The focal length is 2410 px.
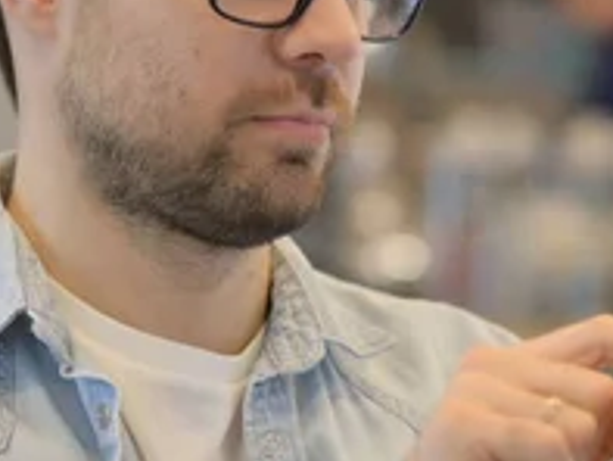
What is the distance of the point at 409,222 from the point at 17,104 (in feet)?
12.2

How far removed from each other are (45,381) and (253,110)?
0.74ft

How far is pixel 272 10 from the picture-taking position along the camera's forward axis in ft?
4.87

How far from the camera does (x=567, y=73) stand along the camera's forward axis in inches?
316

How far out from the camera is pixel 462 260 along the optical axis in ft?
15.1

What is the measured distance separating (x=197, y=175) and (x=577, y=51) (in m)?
6.61

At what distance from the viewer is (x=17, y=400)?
1554 mm

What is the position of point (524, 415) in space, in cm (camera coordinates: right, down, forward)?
(11, 10, 123)

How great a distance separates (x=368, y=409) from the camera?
1678 millimetres

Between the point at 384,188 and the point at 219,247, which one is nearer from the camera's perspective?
the point at 219,247

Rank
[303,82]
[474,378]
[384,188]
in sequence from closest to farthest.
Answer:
[474,378]
[303,82]
[384,188]

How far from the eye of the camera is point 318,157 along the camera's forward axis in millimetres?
1512

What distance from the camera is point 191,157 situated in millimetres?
1513

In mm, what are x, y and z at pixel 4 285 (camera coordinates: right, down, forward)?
(-191, 35, 1565)

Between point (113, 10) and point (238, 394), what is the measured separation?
0.27 metres

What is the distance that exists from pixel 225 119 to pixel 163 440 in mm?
220

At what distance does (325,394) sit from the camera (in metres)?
1.64

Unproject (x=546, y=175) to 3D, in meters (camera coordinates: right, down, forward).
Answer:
(0.45, -0.10, 4.57)

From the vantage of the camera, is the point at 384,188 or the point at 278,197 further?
the point at 384,188

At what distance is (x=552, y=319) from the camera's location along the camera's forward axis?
4.43 meters

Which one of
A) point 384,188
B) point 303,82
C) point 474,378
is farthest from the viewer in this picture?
point 384,188

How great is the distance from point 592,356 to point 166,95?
1.16ft

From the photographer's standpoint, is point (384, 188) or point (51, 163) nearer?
point (51, 163)
